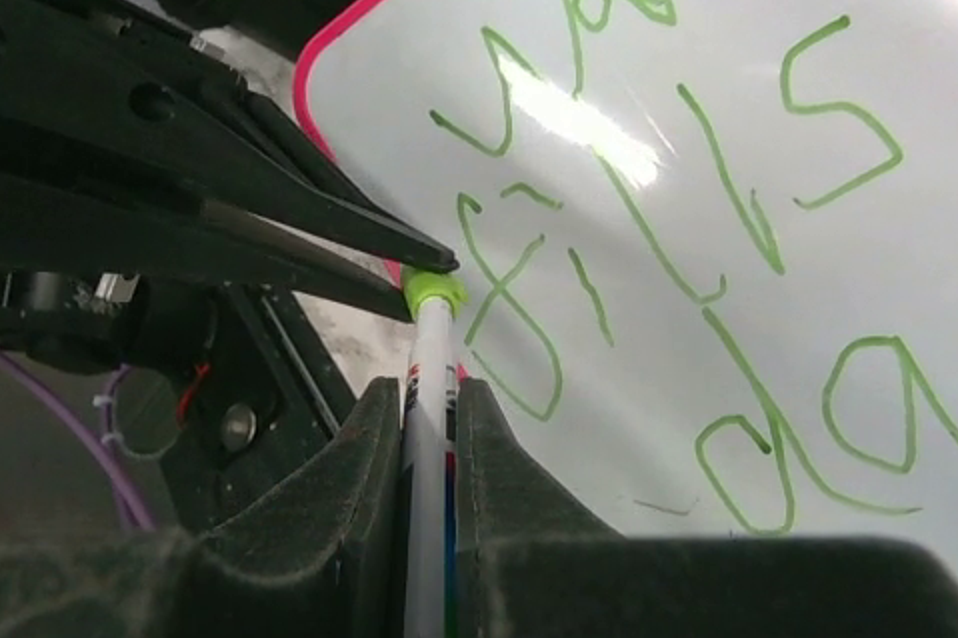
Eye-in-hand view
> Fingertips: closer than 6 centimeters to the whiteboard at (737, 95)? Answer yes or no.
No.
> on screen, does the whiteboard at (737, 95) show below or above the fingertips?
Above.
